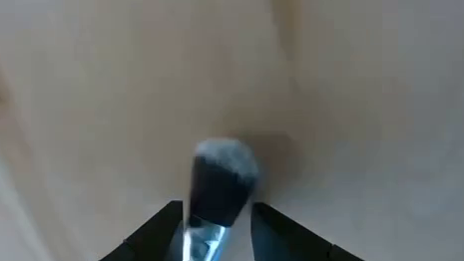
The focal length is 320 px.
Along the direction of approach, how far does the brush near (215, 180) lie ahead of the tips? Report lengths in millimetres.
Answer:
5mm or so.
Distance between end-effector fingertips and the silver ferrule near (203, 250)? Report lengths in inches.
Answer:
Roughly 0.7in.
